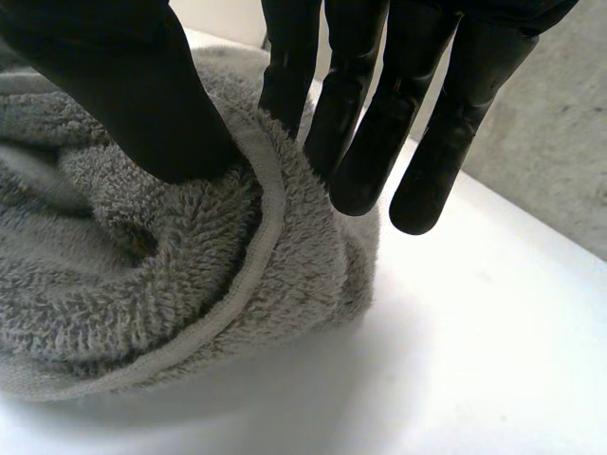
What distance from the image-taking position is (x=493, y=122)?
1.986 feet

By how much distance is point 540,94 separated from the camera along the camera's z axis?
0.557 metres

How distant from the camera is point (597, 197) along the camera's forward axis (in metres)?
0.524

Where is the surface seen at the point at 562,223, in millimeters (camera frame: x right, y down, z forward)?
(394, -2, 555)

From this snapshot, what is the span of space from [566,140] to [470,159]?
13.7cm

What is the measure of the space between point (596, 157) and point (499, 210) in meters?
0.152

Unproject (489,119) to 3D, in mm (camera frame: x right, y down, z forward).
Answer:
(311, -171, 608)

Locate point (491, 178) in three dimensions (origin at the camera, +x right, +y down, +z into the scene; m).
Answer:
(0.318, -0.076, 0.617)

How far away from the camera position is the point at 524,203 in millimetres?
587

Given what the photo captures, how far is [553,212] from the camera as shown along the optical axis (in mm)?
562

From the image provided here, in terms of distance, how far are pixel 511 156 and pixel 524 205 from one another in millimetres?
80

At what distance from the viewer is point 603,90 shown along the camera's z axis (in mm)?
507

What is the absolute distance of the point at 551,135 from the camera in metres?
0.554

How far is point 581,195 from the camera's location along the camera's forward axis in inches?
21.13

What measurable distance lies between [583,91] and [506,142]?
0.115 m

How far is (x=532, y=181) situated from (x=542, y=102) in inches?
4.65

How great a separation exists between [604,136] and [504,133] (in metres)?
0.129

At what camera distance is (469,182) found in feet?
1.983
